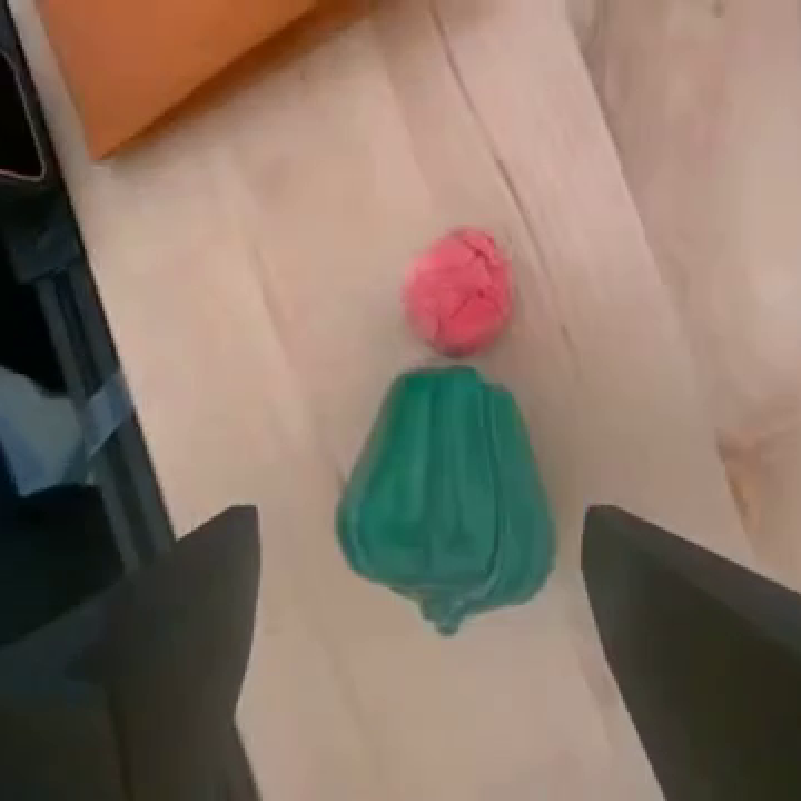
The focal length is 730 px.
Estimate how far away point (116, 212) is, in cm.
21.6
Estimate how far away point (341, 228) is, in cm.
19.6
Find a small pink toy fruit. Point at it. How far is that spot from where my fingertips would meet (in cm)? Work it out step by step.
Where the fingertips would meet: pixel (434, 529), depth: about 10.9 cm
Small pink toy fruit: pixel (457, 292), depth: about 17.2 cm
Forward = object depth - fingertip depth = 17.2 - 10.9 = 6.3 cm
Right of the fingertips: about 1.2 cm
Down from the fingertips: about -4.5 cm
Straight-line distance = sqrt(forward^2 + right^2 + down^2) = sqrt(6.3^2 + 1.2^2 + (-4.5)^2) = 7.8 cm
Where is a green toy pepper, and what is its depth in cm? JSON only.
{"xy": [448, 506], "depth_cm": 15.1}
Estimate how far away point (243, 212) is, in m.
0.20
